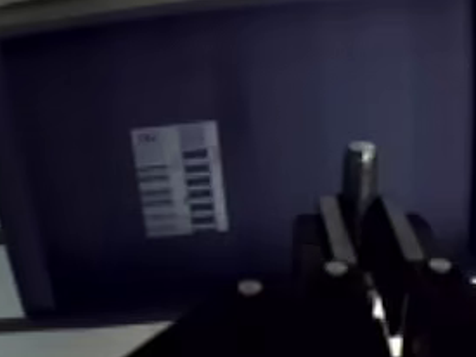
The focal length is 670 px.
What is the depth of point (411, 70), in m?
0.268
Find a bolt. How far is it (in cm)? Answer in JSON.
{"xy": [359, 168], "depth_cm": 17.0}
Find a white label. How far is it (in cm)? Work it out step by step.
Position in the image: (182, 179)
Edge pixels: (173, 125), (185, 234)
Span in the image = sqrt((185 - 173)^2 + (234 - 125)^2) = 110 px
True span ≈ 4.9 cm
Distance from the camera = focal length * true span / span in the image = 670 * 4.9 / 110 = 29.8 cm
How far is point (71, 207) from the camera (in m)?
0.284
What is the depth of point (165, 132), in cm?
27.4
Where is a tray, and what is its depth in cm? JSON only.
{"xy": [83, 156], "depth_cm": 27.6}
